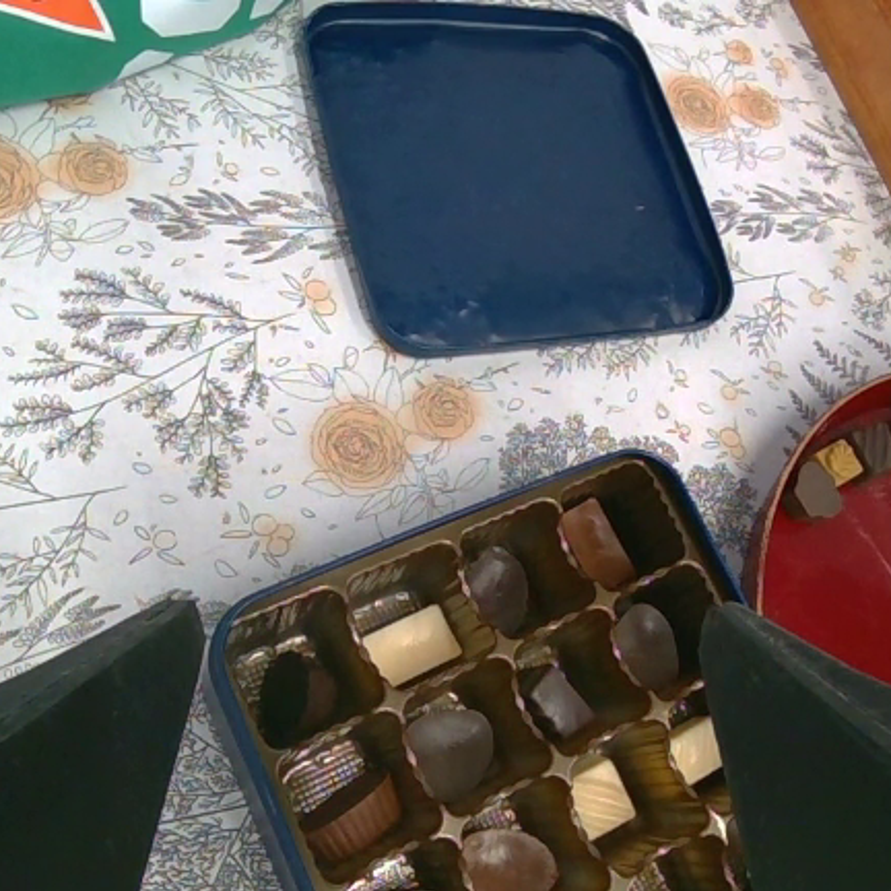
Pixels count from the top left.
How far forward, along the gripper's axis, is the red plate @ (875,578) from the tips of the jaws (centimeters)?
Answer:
15.9 cm
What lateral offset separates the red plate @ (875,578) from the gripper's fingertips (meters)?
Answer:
Right by 0.195 m
